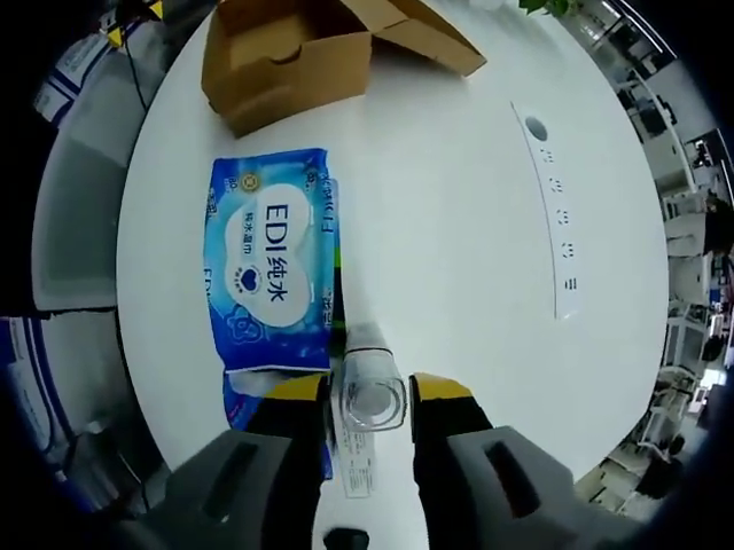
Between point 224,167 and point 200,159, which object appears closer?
point 224,167

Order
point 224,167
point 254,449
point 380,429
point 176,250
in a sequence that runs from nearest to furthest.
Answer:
point 254,449, point 380,429, point 224,167, point 176,250

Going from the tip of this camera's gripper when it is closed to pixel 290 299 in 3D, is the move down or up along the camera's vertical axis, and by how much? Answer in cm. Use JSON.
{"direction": "up", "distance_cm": 3.4}

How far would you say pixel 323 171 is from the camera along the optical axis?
6.79 inches

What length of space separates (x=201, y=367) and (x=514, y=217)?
374 millimetres

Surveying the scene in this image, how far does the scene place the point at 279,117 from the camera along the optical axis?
20.9 cm

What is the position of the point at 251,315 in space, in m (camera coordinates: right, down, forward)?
(-0.092, 0.036, 0.174)

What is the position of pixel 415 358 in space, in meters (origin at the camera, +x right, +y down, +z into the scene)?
(0.044, 0.081, 0.211)

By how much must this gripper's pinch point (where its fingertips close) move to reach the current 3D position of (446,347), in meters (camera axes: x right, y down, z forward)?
(0.063, 0.018, 0.085)

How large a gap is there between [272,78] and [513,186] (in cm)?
26.8

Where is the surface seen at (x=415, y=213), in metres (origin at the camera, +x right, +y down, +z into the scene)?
(0.044, -0.053, 0.217)

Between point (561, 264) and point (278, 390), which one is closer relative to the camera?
point (278, 390)

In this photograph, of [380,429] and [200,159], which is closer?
[380,429]

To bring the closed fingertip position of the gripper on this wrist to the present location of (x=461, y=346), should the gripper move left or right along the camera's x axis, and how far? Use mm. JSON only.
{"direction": "right", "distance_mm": 79}

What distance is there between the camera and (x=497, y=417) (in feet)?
0.69

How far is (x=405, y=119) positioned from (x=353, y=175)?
0.09 meters

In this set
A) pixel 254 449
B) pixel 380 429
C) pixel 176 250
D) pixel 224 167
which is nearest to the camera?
pixel 254 449

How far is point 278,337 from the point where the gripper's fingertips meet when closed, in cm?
9.4

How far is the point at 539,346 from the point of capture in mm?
217

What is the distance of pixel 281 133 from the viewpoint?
0.21 metres

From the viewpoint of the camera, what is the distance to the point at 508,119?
22.9cm

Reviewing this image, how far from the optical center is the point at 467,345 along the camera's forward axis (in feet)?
0.70

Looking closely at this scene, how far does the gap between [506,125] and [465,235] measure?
0.559 ft

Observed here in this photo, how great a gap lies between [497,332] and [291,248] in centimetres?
20.8

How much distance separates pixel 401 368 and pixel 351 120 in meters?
0.25

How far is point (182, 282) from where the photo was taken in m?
0.20

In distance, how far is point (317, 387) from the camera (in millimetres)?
95
